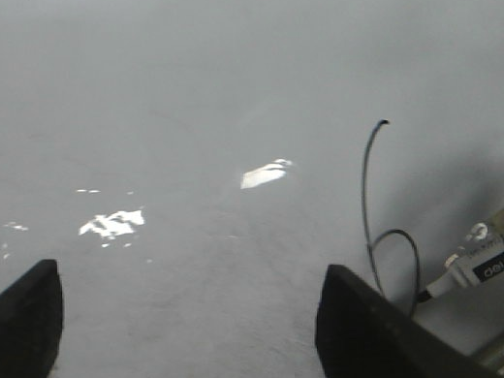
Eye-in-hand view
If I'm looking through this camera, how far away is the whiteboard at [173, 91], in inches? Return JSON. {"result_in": 9.0}
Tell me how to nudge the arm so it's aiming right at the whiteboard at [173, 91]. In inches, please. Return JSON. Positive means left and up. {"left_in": 0.3, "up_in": 0.9}
